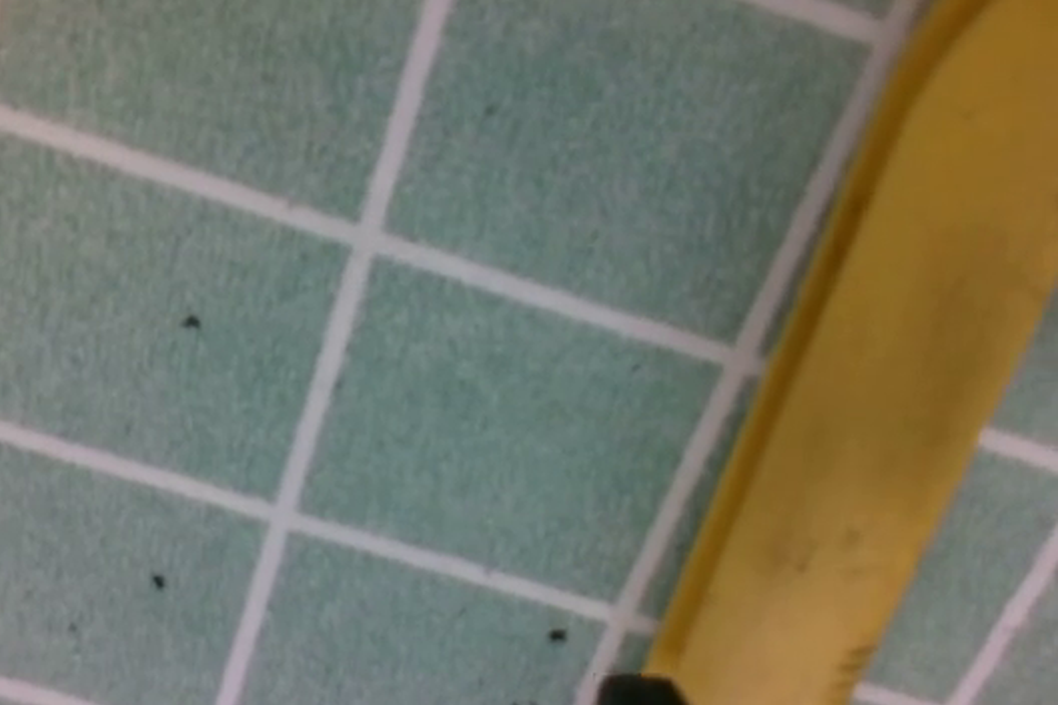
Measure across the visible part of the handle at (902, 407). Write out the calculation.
Real size ≈ 2.5 cm
Edges: (780, 351), (976, 441)
Size in pixels = √((976 − 780)² + (441 − 351)²) = 216 px
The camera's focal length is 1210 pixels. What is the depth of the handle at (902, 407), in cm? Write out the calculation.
Distance from the camera = focal length × real size / size in pixels = 1210 × 2.5 / 216 = 14.0 cm
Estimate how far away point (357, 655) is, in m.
0.171
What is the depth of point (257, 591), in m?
0.167
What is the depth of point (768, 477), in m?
0.148
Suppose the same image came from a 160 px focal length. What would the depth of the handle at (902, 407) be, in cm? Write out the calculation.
Distance from the camera = focal length × real size / size in pixels = 160 × 2.5 / 216 = 1.9 cm
